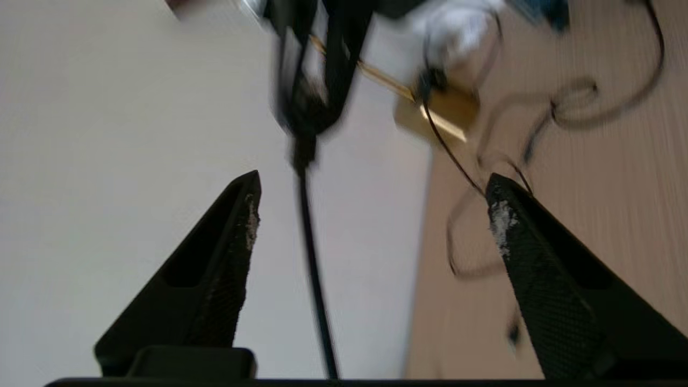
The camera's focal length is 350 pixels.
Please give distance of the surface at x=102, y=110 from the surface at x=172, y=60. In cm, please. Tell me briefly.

12.5 cm or so.

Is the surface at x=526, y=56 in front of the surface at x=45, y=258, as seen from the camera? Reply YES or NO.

NO

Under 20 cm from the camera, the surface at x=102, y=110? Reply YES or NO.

NO

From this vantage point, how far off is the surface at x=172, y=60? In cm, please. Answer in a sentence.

I'd say 51.5 cm.

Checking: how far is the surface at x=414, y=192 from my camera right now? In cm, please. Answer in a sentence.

I'd estimate 64.8 cm.

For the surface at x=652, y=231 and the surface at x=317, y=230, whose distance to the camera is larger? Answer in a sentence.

It would be the surface at x=317, y=230.

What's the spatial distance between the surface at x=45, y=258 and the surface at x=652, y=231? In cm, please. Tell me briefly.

Somewhere around 62.5 cm.

